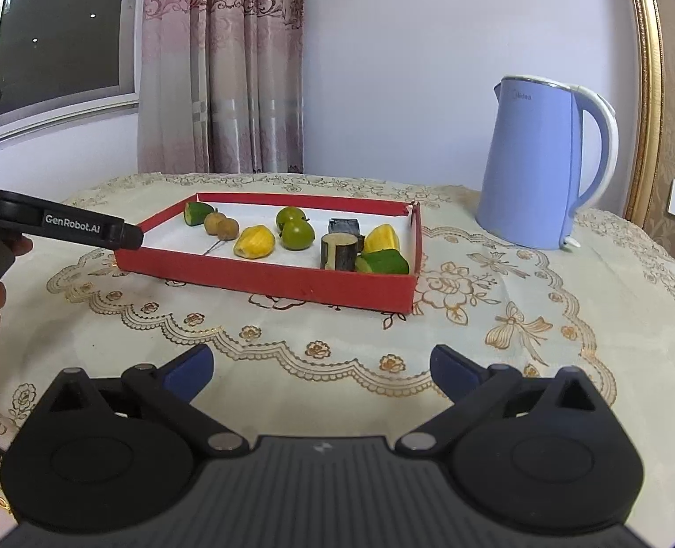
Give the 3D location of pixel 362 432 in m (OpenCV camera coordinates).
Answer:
(0.015, 0.089, 0.169)

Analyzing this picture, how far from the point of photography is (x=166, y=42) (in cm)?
71.7

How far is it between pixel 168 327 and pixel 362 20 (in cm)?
128.7

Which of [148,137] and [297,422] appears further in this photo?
[148,137]

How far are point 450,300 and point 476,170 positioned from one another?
93.1cm

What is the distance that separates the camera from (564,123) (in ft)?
1.043

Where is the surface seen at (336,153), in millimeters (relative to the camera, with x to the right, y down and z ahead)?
(0, -502, 1311)

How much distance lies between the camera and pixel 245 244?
32.7cm

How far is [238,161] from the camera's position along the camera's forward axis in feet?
3.271

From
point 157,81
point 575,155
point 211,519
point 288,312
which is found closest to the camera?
point 211,519

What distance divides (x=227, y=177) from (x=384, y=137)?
28.44 inches

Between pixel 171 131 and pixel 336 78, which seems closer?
pixel 171 131

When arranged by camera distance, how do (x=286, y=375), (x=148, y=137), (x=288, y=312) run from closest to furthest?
(x=286, y=375), (x=288, y=312), (x=148, y=137)

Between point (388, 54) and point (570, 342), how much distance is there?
46.01 inches

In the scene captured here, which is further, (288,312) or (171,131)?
(171,131)

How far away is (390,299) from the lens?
255 mm

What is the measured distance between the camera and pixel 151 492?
0.126 feet

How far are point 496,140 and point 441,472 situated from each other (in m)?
0.466

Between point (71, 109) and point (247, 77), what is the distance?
616 millimetres

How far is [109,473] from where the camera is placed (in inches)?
1.55

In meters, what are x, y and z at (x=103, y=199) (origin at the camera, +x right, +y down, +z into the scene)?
(-0.504, -0.160, 0.567)

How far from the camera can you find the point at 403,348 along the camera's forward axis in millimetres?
232

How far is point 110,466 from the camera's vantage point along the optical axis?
41 mm
